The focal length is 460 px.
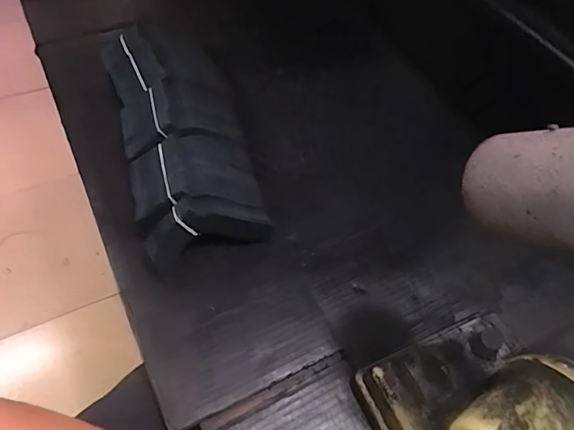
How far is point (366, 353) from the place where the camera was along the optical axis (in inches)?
19.85

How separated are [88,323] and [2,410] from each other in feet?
3.48

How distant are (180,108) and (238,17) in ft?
1.25

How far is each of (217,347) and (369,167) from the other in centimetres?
34.1

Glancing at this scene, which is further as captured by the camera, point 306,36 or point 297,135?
point 306,36

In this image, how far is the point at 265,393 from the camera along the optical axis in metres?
0.48

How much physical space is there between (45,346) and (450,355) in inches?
47.22

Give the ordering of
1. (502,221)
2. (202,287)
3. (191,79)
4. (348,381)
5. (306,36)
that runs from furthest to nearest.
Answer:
(306,36) → (191,79) → (202,287) → (348,381) → (502,221)

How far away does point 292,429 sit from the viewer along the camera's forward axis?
1.502 ft

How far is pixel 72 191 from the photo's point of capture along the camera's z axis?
4.607ft

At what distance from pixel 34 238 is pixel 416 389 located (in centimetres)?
132.5

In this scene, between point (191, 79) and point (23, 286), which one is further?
point (23, 286)

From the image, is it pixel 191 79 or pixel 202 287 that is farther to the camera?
pixel 191 79

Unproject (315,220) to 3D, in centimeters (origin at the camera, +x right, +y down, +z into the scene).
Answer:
(3.7, 0.7, 61.0)

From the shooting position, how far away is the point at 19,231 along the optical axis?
1415mm

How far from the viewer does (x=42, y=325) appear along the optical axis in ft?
4.16

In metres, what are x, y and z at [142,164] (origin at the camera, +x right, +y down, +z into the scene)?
(-0.183, -0.064, 0.588)

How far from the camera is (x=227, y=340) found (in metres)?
0.51

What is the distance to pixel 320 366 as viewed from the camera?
0.50 metres

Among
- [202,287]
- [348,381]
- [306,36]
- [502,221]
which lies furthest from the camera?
[306,36]

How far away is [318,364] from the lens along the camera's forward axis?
1.640 ft

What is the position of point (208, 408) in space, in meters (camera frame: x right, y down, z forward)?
(-0.078, 0.194, 0.465)

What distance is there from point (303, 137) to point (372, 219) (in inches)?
6.62
